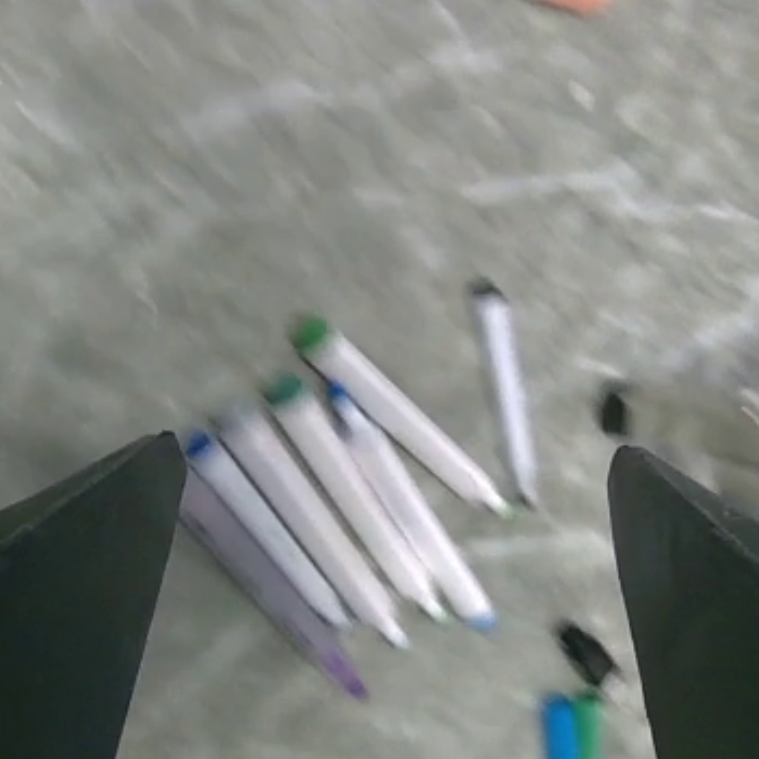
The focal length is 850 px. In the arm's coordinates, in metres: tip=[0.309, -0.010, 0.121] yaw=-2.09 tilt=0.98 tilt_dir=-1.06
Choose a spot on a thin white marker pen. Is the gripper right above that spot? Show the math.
Thin white marker pen: at (249, 435)
Where the gripper would land: (167, 392)
Gap right in the image ≈ 0.022 m
Gap up in the image ≈ -0.014 m
Image right, in the arm's axes = (cos(yaw), sin(yaw)) = (cos(-2.09), sin(-2.09)) = (-0.496, -0.868)
Image up, in the arm's axes = (-sin(yaw), cos(yaw)) = (0.868, -0.496)
Move = gap right · image right + gap up · image up = 0.022 · (-0.496, -0.868) + (-0.014) · (0.868, -0.496) = (-0.023, -0.012) m
New position = tip + move = (0.309, -0.010) + (-0.023, -0.012) = (0.286, -0.022) m
Distance to move = √((-0.023)² + (-0.012)²) = 0.026 m
Lined up (within 0.02 m)? 0.026 ≥ 0.02, so no
